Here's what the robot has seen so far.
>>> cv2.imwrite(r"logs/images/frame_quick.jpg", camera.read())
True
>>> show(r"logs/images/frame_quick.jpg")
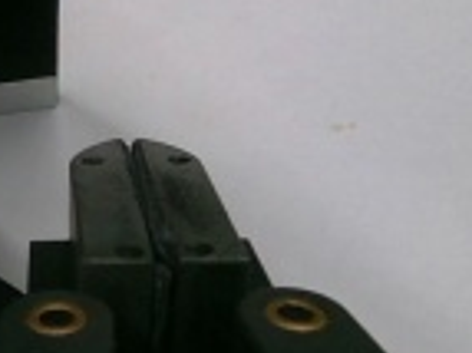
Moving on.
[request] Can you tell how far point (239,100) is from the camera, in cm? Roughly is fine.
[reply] 24 centimeters
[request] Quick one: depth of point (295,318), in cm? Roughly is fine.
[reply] 8 centimeters
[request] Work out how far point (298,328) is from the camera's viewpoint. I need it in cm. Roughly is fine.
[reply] 7 centimeters
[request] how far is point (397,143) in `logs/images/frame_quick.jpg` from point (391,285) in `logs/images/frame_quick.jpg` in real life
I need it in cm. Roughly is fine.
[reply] 5 centimeters
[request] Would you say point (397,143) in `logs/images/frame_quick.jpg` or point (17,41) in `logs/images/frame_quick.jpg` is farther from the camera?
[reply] Point (397,143) in `logs/images/frame_quick.jpg`
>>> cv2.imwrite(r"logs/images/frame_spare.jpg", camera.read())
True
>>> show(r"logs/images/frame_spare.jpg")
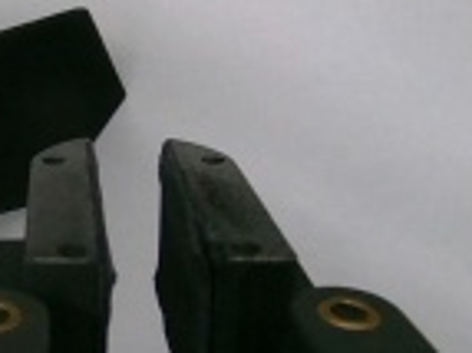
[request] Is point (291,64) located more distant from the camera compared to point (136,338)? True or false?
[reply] True
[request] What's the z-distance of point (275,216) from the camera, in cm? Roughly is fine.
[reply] 24 centimeters
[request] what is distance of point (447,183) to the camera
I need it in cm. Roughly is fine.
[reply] 25 centimeters
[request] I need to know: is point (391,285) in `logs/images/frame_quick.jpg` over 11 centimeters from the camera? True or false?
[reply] True
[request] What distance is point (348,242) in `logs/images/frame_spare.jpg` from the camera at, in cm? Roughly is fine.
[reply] 24 centimeters
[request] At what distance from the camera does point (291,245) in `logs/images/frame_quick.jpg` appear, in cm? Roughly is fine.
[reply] 23 centimeters
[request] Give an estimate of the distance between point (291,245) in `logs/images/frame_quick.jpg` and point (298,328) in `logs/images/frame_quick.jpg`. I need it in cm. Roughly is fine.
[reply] 15 centimeters
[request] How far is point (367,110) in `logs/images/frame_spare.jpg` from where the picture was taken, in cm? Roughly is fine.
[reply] 26 centimeters
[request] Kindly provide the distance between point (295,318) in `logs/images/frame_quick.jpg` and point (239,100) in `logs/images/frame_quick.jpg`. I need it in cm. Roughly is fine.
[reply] 17 centimeters
